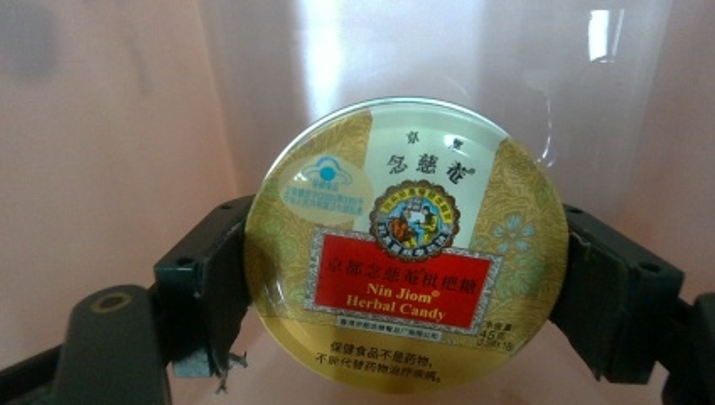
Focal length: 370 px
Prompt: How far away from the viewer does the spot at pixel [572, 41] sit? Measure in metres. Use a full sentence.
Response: The spot at pixel [572, 41] has a depth from the camera of 0.141 metres.

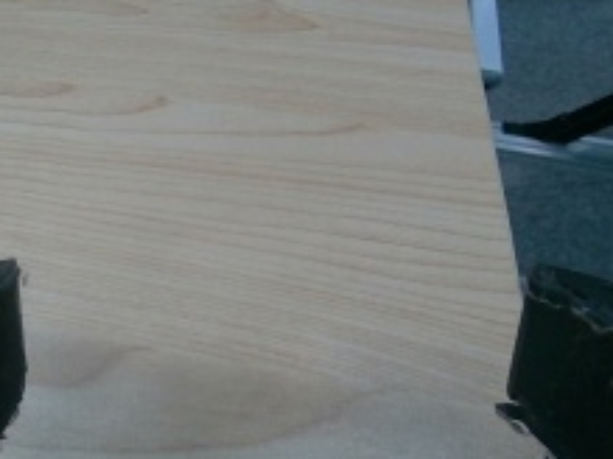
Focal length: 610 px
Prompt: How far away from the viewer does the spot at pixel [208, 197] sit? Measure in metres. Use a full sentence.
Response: The spot at pixel [208, 197] has a depth from the camera of 0.176 metres.

